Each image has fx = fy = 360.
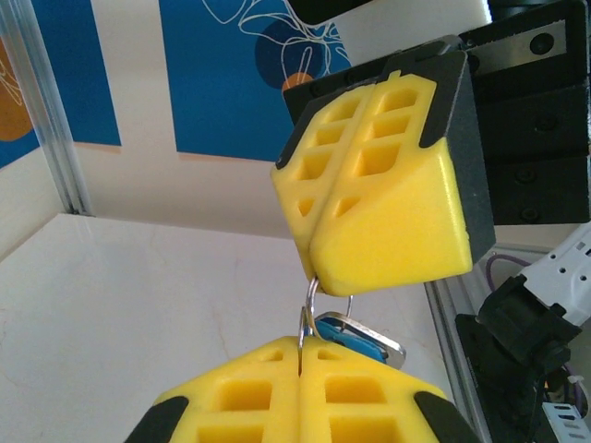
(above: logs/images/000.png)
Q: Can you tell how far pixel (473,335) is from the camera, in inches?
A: 20.3 inches.
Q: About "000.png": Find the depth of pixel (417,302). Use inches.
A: 22.7 inches.
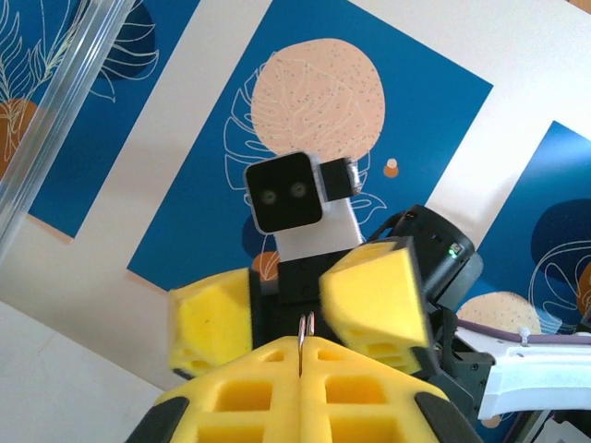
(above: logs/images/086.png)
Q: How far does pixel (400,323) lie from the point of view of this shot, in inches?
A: 4.5 inches.
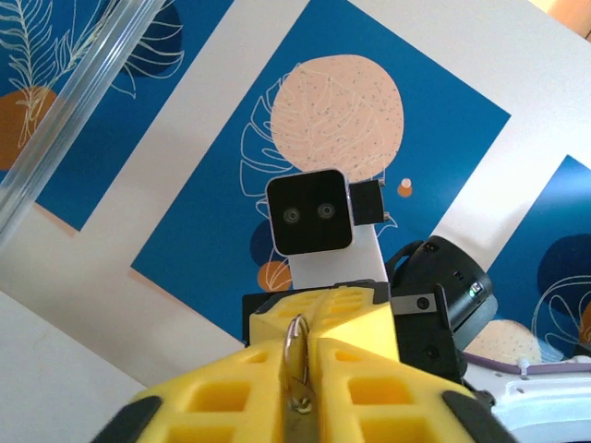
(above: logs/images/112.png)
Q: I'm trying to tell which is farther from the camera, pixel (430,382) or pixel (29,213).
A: Pixel (29,213).
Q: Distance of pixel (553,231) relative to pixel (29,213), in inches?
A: 37.5 inches.
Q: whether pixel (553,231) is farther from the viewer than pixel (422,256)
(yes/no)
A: Yes.
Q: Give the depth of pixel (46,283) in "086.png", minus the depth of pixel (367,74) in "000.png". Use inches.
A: 21.3 inches.
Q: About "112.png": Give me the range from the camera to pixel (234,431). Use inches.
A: 2.2 inches.
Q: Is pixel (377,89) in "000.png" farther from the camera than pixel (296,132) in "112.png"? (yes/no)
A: No.
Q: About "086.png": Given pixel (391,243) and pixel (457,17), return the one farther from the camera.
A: Pixel (457,17).
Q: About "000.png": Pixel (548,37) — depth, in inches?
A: 4.2 inches.
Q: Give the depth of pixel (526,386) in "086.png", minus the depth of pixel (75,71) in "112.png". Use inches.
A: -12.4 inches.
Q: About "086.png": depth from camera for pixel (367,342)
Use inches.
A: 4.6 inches.
